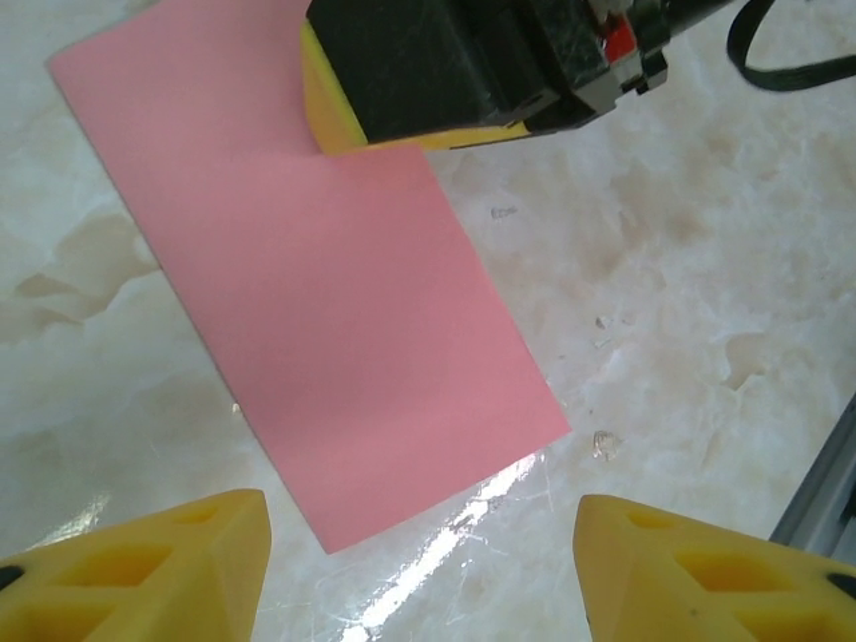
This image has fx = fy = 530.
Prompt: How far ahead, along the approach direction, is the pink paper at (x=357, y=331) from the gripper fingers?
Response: 11 centimeters

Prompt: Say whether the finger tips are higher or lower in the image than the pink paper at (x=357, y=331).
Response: Lower

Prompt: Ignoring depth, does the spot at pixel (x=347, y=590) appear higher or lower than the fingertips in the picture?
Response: Lower

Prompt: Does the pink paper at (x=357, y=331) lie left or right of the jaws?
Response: Left

